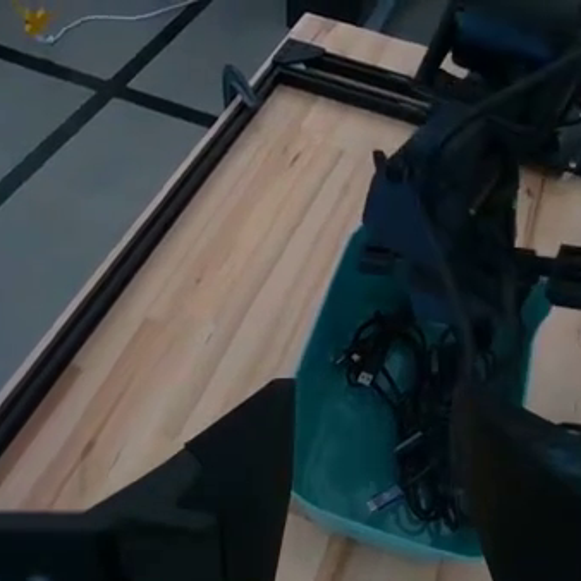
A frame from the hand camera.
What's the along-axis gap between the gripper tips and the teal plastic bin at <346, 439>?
357 mm.
